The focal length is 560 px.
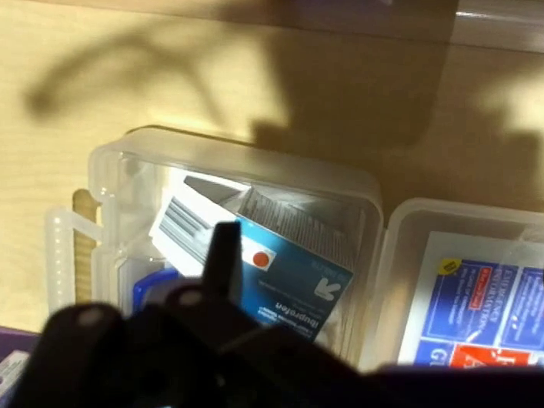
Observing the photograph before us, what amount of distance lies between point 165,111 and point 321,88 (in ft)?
0.344

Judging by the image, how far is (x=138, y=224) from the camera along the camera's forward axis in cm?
35.9

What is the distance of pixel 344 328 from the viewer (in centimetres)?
34.4

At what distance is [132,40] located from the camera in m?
0.357

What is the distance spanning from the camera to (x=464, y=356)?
14.46 inches

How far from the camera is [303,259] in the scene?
12.40 inches

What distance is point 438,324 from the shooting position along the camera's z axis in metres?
0.358

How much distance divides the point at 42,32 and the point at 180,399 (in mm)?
323

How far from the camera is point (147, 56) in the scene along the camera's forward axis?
359mm

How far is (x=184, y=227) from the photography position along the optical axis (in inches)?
12.82

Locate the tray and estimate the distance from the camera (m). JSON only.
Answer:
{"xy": [282, 164], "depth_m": 0.343}

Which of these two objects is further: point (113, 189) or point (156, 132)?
point (156, 132)

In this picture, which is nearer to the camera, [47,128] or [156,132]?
[156,132]

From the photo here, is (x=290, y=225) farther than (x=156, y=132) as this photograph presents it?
No

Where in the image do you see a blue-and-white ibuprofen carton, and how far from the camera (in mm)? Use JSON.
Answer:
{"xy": [282, 269], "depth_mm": 317}

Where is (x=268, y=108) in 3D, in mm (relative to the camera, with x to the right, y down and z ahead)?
(-2, -61, 353)

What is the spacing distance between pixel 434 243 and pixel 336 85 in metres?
0.111

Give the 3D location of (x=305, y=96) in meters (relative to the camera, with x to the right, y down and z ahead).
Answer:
(0.021, -0.066, 0.344)

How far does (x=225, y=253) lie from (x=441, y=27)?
23.1cm
